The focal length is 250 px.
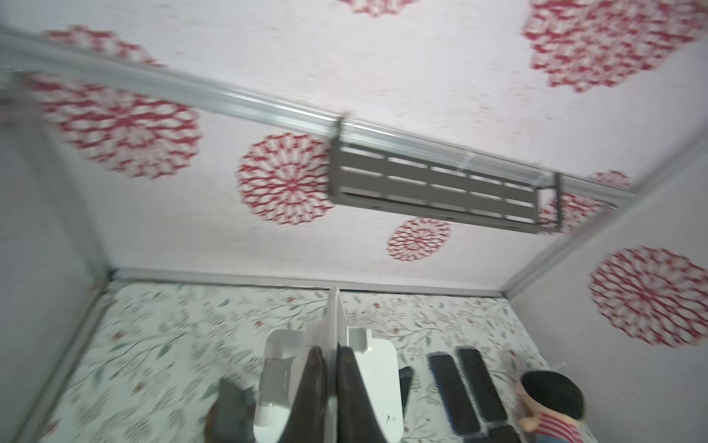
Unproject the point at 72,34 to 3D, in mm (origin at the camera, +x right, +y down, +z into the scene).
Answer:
(-316, -211, 299)

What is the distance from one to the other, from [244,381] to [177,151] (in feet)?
1.362

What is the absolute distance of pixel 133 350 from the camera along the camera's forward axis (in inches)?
18.19

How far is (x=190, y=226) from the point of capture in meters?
0.528

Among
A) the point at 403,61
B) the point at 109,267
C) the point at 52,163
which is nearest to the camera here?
the point at 403,61

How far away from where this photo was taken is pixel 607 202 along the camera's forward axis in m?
0.620

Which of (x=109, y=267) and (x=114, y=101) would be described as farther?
(x=109, y=267)

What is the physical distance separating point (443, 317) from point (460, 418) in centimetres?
23.2

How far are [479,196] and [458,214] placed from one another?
0.207 feet

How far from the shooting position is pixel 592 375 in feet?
2.162

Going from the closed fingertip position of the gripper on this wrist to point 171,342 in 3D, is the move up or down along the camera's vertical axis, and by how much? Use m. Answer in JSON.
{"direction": "down", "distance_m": 0.176}

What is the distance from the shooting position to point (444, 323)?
706 millimetres

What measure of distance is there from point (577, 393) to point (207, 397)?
2.553ft

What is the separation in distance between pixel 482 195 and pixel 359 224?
262mm

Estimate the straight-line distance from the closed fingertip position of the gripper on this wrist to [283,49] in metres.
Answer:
0.365

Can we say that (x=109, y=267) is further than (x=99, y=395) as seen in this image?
Yes

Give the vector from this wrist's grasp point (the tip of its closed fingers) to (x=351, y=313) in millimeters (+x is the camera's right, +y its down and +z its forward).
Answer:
(48, 179, 550)

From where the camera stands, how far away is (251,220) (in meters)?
0.541

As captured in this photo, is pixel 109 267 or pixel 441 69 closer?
pixel 441 69

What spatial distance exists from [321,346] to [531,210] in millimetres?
601

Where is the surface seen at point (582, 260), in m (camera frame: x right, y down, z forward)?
(0.708, 0.109, 0.698)

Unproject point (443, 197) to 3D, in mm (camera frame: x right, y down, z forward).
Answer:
(204, -38, 456)

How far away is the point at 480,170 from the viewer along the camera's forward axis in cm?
48.1

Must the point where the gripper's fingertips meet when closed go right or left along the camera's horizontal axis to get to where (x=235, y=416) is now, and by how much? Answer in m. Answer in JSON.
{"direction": "left", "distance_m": 0.144}

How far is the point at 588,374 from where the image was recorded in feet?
2.183

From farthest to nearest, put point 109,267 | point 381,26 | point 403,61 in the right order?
point 109,267, point 403,61, point 381,26

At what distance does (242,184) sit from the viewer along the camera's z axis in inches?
18.74
